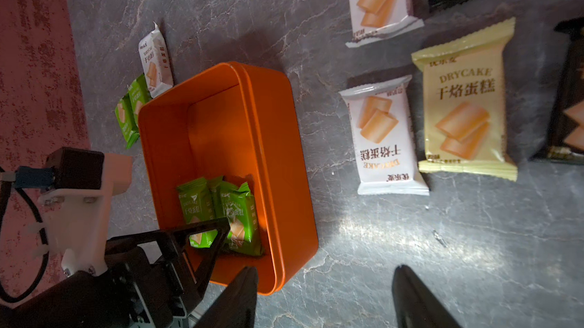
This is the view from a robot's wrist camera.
Query: Approach-axis distance from fingertips to the pale yellow packet near column 461, row 66, please.
Result: approximately 3.5in
Query: Approach-axis distance from fingertips to the white packet near column 378, row 105, please.
Result: approximately 4.2in
Query: Approach-axis distance from fingertips to the storage box near column 221, row 125, please.
Result: approximately 8.1in
